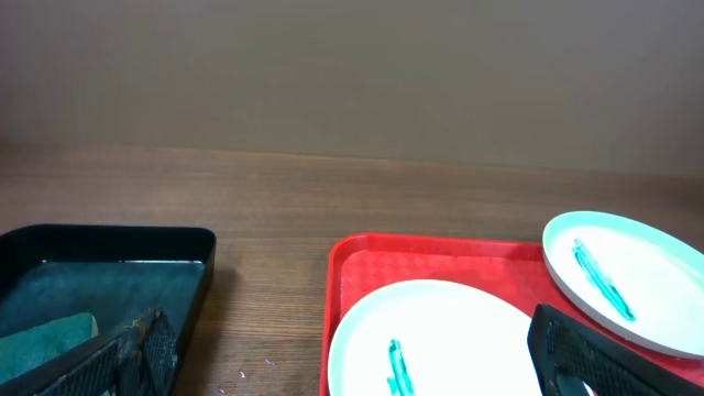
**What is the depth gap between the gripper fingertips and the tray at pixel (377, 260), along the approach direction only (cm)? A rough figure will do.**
25 cm

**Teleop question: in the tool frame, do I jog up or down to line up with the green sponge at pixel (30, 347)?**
Down

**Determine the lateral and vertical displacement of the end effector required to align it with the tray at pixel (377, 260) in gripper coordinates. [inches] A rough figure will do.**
1 in to the right / 6 in down

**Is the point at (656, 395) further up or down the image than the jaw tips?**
Down

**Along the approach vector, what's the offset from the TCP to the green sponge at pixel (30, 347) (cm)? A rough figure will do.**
9 cm

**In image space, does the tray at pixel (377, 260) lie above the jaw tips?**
Yes

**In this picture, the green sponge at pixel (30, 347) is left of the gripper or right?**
Left

